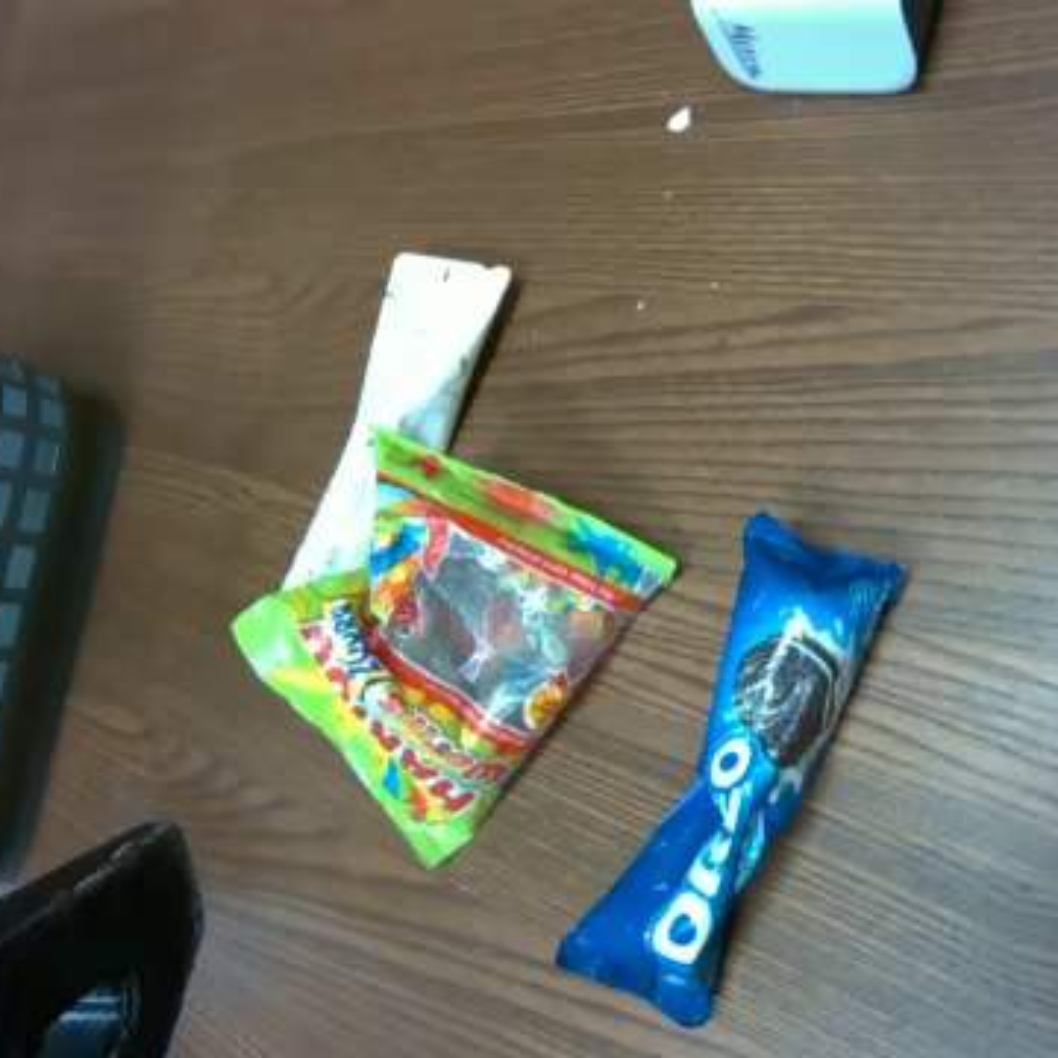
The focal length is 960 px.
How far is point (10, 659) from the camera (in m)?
0.591
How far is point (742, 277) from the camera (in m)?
0.411
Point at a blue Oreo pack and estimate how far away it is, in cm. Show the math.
Location: (645, 944)
Edge pixels: (631, 991), (825, 553)
Size in pixels = √((825 - 631)² + (991 - 553)²) = 479 px
Actual size ≈ 17.4 cm
Depth = focal length · actual size / size in pixels = 960 · 17.4 / 479 = 34.9 cm
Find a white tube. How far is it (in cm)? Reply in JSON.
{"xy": [442, 304], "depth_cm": 47.9}
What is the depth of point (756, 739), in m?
0.327
